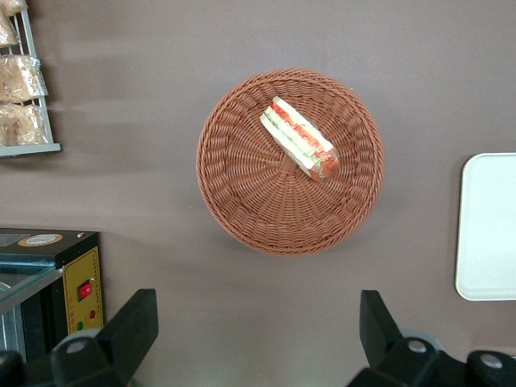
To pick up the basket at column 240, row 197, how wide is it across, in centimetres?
approximately 29.3 centimetres
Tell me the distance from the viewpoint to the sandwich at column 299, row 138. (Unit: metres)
approximately 0.479 metres
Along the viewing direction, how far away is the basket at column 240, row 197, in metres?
approximately 0.593 metres
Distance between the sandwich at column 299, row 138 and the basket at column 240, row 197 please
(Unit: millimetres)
approximately 172 millimetres
